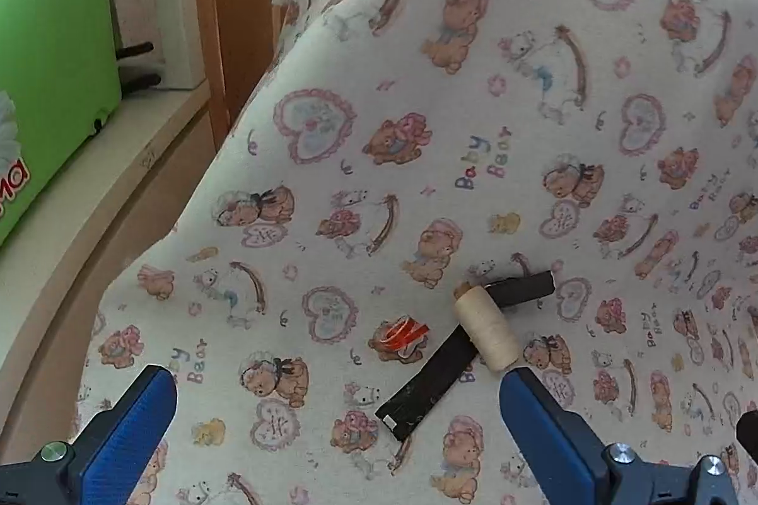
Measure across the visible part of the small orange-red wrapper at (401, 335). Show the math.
True size ≈ 2.2 cm
Edge pixels: (386, 349), (417, 321)
Size in the image = √((417 − 386)² + (349 − 321)²) = 42 px
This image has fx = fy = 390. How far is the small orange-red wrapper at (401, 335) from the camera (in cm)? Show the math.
Depth = focal length × true size ÷ size in the image = 390 × 2.2 ÷ 42 = 20.4 cm
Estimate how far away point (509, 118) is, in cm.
16.0
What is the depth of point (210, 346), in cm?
20.9
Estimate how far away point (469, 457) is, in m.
0.176
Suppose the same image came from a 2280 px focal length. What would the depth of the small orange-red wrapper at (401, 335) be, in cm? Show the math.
Depth = focal length × true size ÷ size in the image = 2280 × 2.2 ÷ 42 = 119.4 cm
